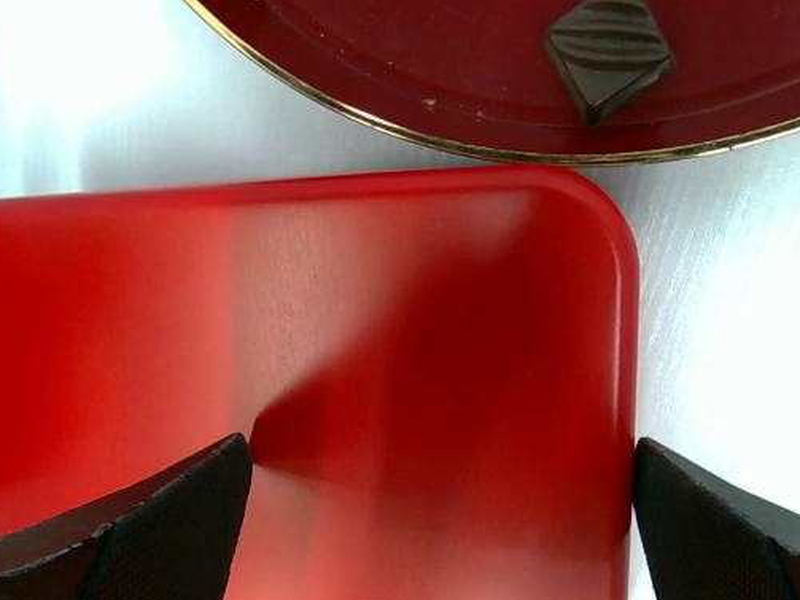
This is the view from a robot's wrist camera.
> Fingertips: closer than 6 centimeters to the chocolate at (608,46)?
No
